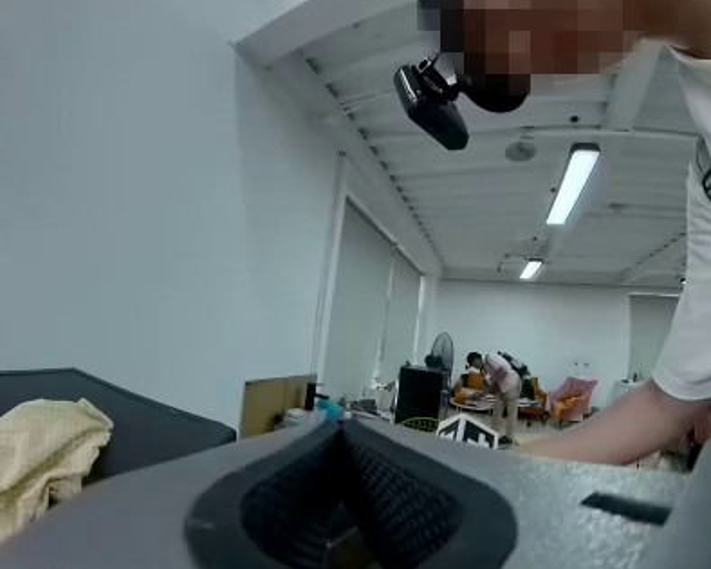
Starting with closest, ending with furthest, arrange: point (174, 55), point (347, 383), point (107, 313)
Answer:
point (107, 313), point (174, 55), point (347, 383)

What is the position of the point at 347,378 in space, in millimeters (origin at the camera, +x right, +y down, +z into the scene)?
(-80, 1012, 2837)

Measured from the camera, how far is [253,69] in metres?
1.24

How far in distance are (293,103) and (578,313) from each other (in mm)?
5704

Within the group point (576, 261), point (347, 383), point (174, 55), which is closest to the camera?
point (174, 55)

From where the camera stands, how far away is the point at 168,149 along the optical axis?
2.940 ft

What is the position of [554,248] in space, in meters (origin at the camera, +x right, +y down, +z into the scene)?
(2.896, -0.523, 3.499)

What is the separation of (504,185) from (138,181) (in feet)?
9.99

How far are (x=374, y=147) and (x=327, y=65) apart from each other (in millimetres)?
925

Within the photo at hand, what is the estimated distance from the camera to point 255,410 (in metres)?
1.35

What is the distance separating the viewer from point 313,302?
6.187 ft

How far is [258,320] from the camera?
1.41 metres

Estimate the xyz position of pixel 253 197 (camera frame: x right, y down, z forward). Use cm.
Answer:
(-53.5, -46.3, 134.4)

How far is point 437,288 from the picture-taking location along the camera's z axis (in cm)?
566.6

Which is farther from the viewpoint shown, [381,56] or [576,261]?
[576,261]

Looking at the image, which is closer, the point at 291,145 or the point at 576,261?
the point at 291,145

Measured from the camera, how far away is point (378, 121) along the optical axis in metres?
2.01

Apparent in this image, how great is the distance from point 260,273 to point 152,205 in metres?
0.66

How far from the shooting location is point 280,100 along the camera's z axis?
4.790 ft

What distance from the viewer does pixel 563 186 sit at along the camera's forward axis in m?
1.86

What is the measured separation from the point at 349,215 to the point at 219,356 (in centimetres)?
191.3

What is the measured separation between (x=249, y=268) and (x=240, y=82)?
101.4cm
